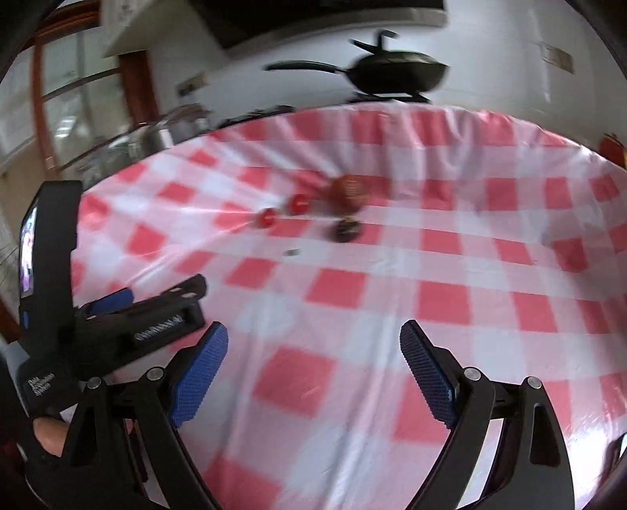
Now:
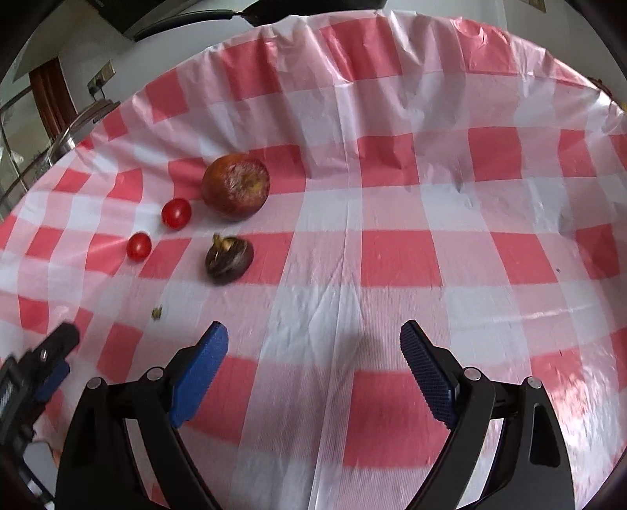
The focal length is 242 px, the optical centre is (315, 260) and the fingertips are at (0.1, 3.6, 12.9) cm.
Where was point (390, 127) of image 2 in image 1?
[441, 175]
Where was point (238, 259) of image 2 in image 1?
[354, 229]
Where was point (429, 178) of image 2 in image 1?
[460, 207]
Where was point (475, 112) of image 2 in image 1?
[490, 168]
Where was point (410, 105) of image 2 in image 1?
[453, 163]
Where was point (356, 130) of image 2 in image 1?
[422, 174]
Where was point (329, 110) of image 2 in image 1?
[410, 161]
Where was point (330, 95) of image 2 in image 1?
[411, 153]
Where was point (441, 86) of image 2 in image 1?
[471, 153]
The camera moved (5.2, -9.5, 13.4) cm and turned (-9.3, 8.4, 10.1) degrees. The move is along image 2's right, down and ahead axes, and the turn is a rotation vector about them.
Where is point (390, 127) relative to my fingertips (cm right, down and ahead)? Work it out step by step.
In image 1: (441, 175)
Lens distortion: too large to triangulate
Estimated depth ≈ 18.2 cm
Right of the camera ≈ 6.7 cm
Down from the camera ≈ -11.7 cm
Offset = (right, down, depth) − fingertips = (6.7, -11.7, 18.2) − (0.1, 3.6, 12.9) = (6.6, -15.3, 5.3) cm
Would closing now pinch that exact spot? no
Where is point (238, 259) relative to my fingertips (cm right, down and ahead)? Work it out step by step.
In image 1: (354, 229)
Lens distortion: small
Corrected for the turn = (354, 229) rotated by (9.3, -8.4, -10.1) degrees = (309, 185)
Parallax in y = 185 − 259 = -74 px
Pixels from centre = 185 − 260 = -75 px
Depth = (focal length × move down − pixels from centre × move ahead) ÷ parallax = (242 × (-9.5) − (-75) × 13.4) ÷ (-74) = (-2299 − (-1005)) ÷ (-74) = -1294 ÷ (-74) = 17.5 cm
Right of the camera = (x − centre x) × depth ÷ focal length = (238 − 315) × 17.5 ÷ 242 = -5.6 cm
Down from the camera = (y − centre y) × depth ÷ focal length = (259 − 260) × 17.5 ÷ 242 = -0.1 cm
Offset = (right, down, depth) − fingertips = (-5.6, -0.1, 17.5) − (0.1, 3.6, 12.9) = (-5.7, -3.7, 4.6) cm
Would closing now pinch that exact spot? no
